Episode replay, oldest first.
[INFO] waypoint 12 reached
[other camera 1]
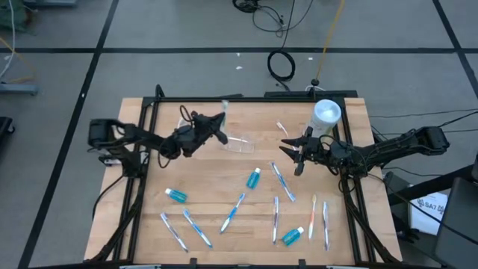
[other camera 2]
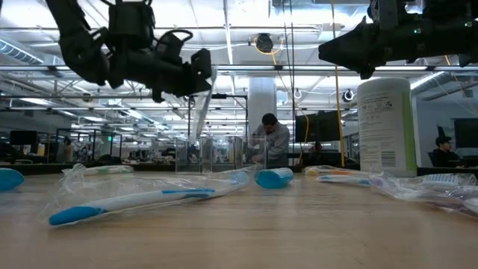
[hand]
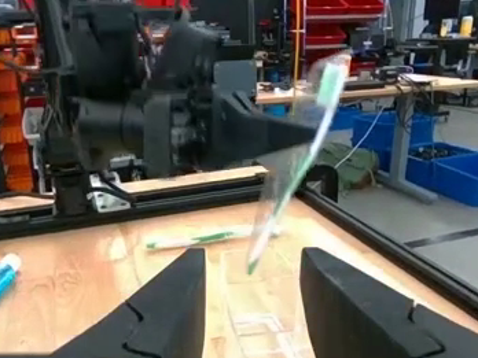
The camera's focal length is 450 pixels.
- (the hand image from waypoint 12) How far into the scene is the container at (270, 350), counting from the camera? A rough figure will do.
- 0.41m
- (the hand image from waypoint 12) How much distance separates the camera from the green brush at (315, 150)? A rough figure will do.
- 0.35m
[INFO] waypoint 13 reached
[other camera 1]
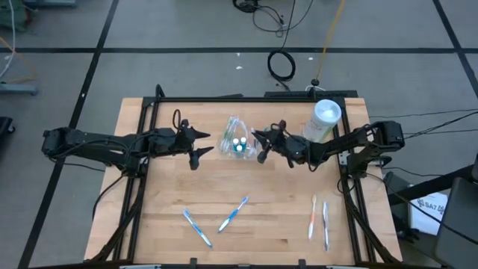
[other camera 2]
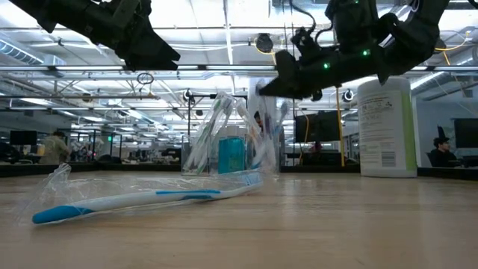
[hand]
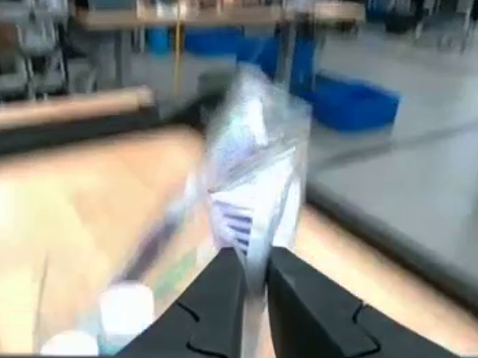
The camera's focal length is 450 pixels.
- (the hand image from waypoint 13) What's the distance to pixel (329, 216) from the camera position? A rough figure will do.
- 0.44m
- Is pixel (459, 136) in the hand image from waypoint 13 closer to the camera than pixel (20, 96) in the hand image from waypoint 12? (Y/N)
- N
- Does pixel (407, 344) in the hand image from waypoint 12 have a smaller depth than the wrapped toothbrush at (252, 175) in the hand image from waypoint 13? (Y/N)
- Y
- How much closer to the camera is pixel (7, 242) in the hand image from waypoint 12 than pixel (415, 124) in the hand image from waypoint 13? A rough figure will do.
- 2.69m
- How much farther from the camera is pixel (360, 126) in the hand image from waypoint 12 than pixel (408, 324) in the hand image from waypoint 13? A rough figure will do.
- 3.09m
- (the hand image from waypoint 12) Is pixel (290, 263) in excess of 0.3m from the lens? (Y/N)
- Y
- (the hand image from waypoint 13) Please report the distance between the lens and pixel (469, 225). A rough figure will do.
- 2.10m
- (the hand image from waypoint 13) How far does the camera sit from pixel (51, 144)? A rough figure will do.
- 0.53m
